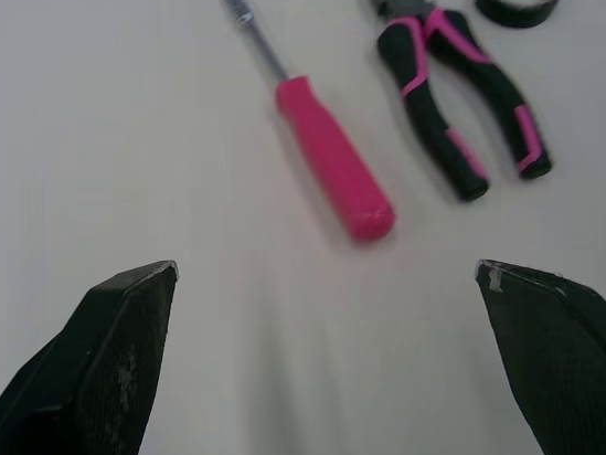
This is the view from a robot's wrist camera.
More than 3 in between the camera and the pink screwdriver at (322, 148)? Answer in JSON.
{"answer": true}
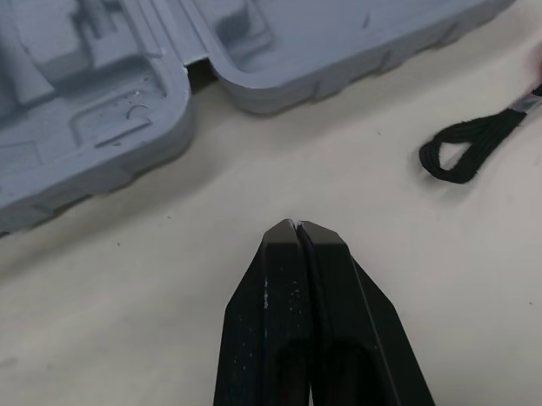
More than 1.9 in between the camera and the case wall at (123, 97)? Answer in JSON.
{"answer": true}
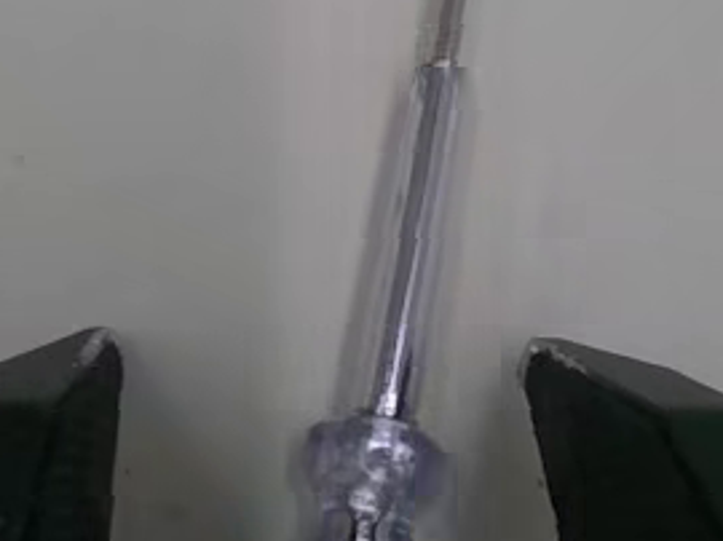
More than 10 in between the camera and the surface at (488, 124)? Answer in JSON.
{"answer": false}
